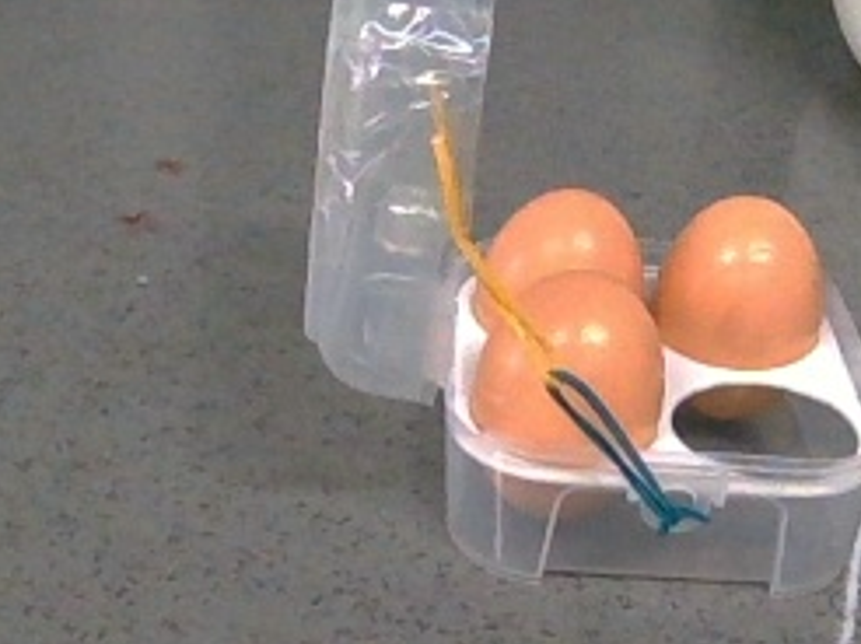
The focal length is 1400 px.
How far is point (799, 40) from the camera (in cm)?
66.3
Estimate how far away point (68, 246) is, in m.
0.44
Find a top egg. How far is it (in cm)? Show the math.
Position in the image: (740, 278)
Edge pixels: (659, 283), (824, 283)
Apparent span = 824 − 659 = 165 px
Real span ≈ 3.8 cm
Depth = focal length × real span / apparent span = 1400 × 3.8 / 165 = 32.2 cm
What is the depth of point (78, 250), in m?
0.44
